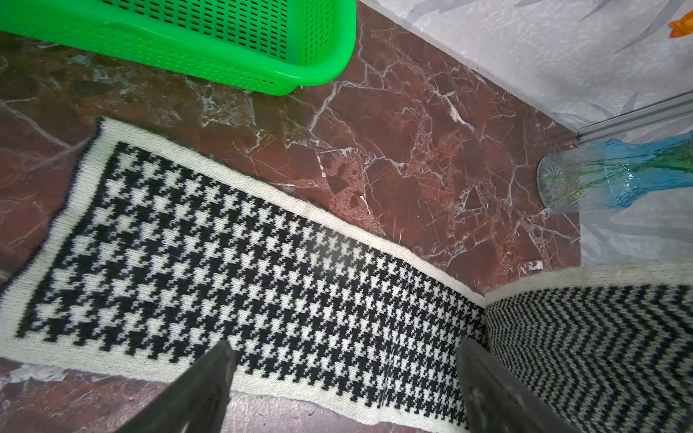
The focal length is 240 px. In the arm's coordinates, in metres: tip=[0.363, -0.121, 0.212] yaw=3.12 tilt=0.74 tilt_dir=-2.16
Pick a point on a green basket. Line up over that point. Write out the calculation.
Green basket: pixel (270, 47)
Going straight down, the gripper lands at: (266, 287)
Offset right in the picture ≈ -0.007 m
Offset up in the picture ≈ 0.266 m
Picture right, in the arm's axes = (cos(yaw), sin(yaw)) = (cos(3.12), sin(3.12)) = (-1.000, 0.022)
Picture up, in the arm's axes = (-sin(yaw), cos(yaw)) = (-0.022, -1.000)
Move = offset right * picture right + offset up * picture up = -0.007 * (-1.000, 0.022) + 0.266 * (-0.022, -1.000) = (0.001, -0.266) m
New position = tip + move = (0.363, -0.121) + (0.001, -0.266) = (0.364, -0.387) m
Length of the move = sqrt(0.001^2 + (-0.266)^2) = 0.266 m
Lined up before moving (within 0.02 m)? 0.266 >= 0.02, so no
